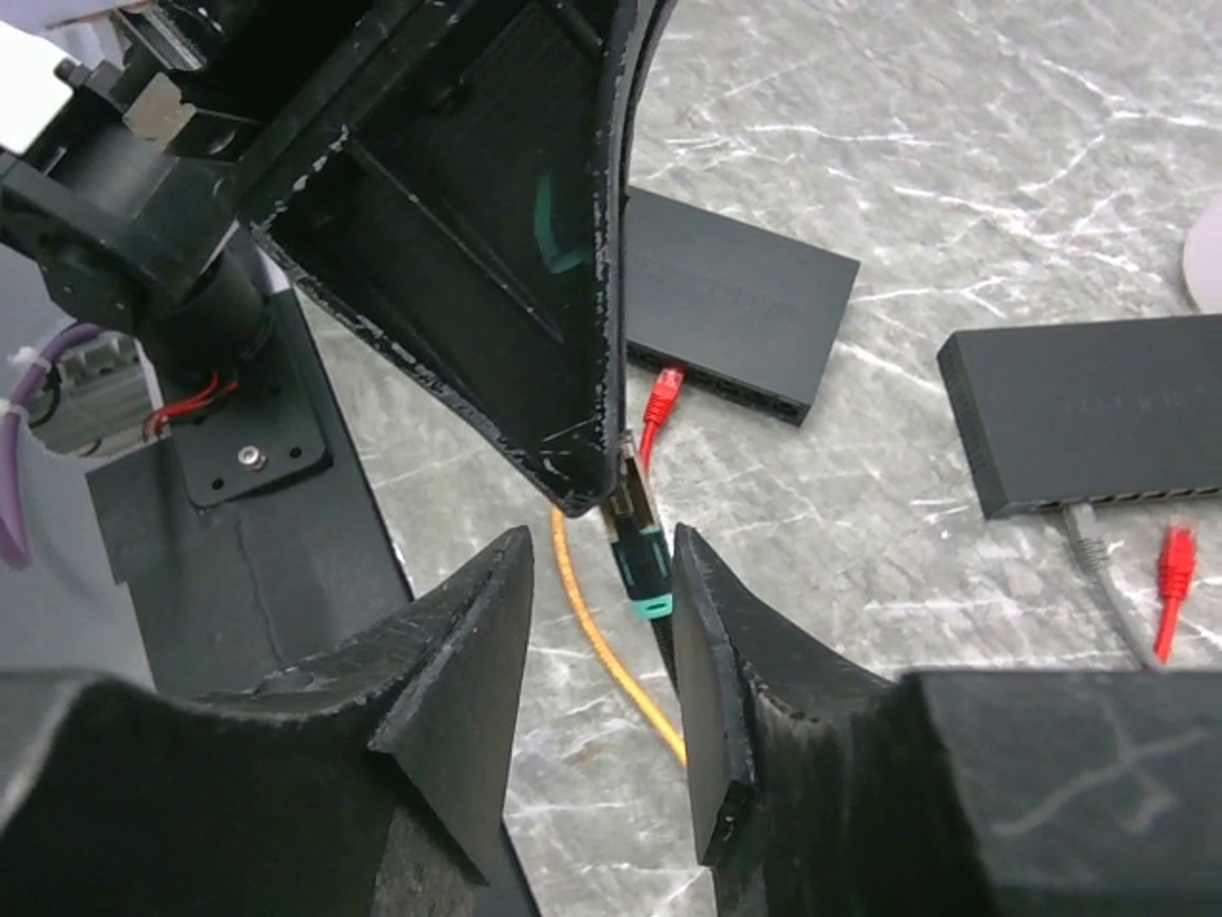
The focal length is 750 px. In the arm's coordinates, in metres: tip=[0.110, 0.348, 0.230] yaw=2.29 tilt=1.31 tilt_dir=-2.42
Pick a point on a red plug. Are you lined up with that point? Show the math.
Red plug: at (1177, 564)
Going straight down, the gripper lands at: (614, 694)
Gap right in the picture ≈ 0.279 m
Gap up in the picture ≈ 0.062 m
Picture right, in the arm's axes = (cos(yaw), sin(yaw)) = (cos(2.29), sin(2.29)) = (-0.659, 0.752)
Picture up, in the arm's axes = (-sin(yaw), cos(yaw)) = (-0.752, -0.659)
Move = gap right · picture right + gap up · picture up = 0.279 · (-0.659, 0.752) + 0.062 · (-0.752, -0.659) = (-0.230, 0.169) m
New position = tip + move = (0.110, 0.348) + (-0.230, 0.169) = (-0.120, 0.517) m
Distance to move = √((-0.230)² + 0.169²) = 0.285 m
Lined up (within 0.02 m)? 0.285 ≥ 0.02, so no
